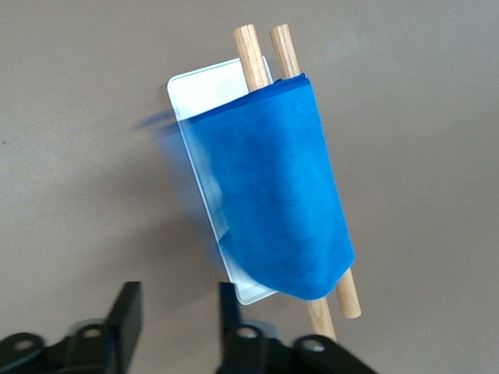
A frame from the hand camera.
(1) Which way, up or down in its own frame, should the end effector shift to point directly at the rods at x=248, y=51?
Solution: Up
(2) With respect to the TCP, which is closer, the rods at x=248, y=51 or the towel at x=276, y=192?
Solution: The towel
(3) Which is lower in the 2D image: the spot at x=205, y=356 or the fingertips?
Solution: The spot at x=205, y=356
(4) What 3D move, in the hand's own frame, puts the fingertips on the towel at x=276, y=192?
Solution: 0.061 m right, 0.043 m up, 0.099 m forward
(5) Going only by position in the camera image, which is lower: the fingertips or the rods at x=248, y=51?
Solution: The fingertips
